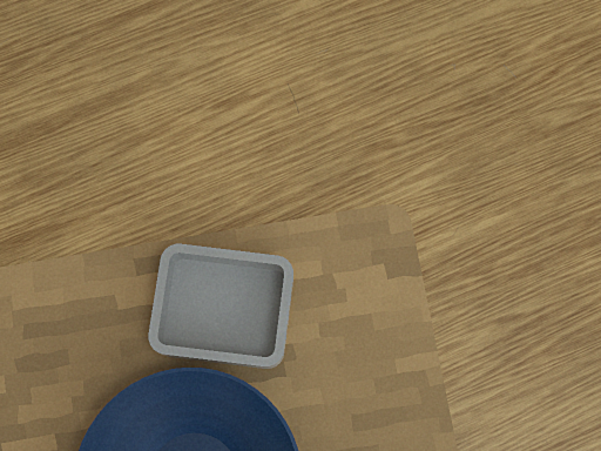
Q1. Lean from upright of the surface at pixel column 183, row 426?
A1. 52°

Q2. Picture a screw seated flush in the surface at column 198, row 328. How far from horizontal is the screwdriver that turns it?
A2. 90°

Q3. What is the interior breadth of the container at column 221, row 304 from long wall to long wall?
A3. 0.053 m

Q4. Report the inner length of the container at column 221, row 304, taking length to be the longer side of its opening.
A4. 0.067 m

